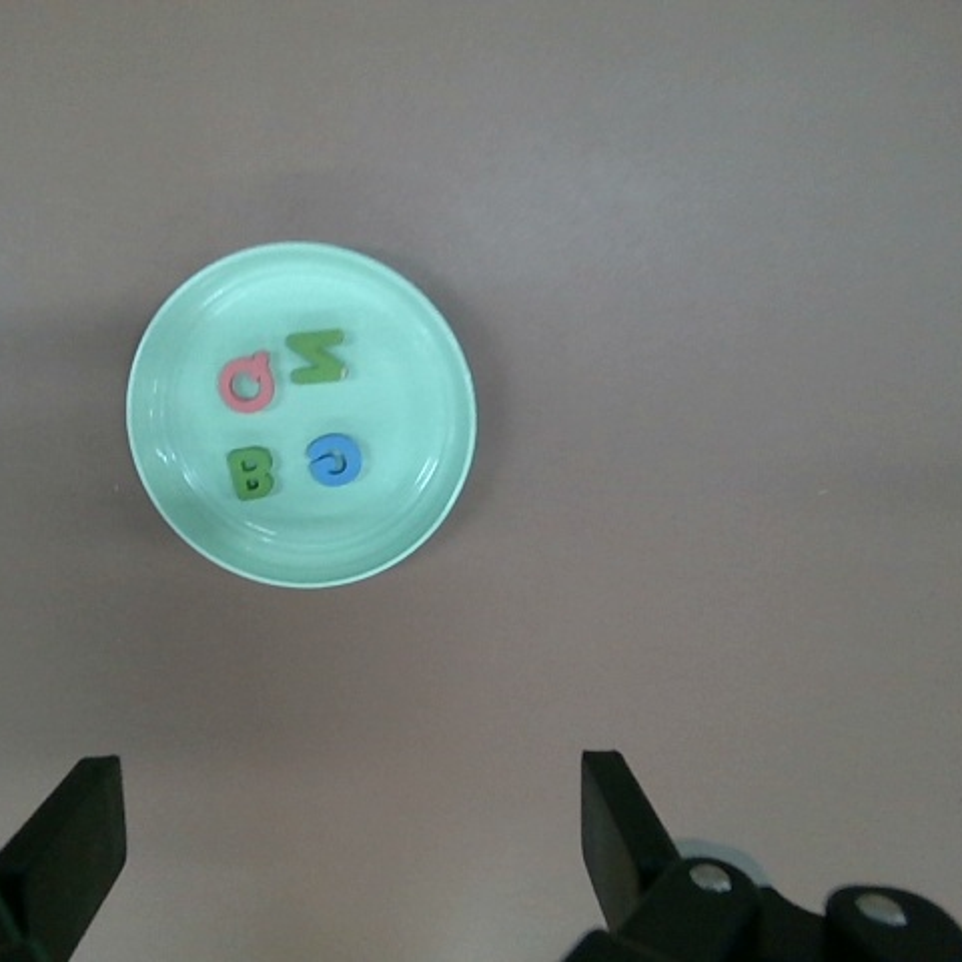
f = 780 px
> What's the approach-axis offset to the blue letter from the fingertips?
30.4 centimeters
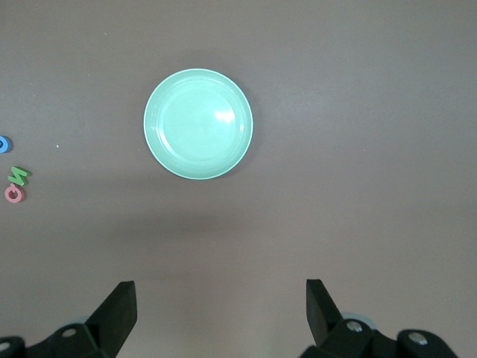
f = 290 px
> What's the approach-axis offset to the mint green plate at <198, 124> from the fingertips?
39.4 centimeters
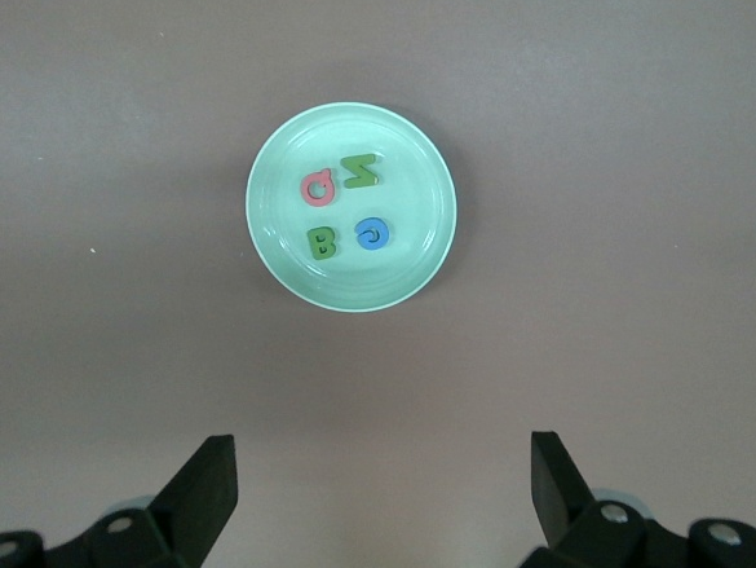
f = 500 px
> What's the approach-axis offset to the green plate at <284, 264> from the fingertips?
33.5 centimeters
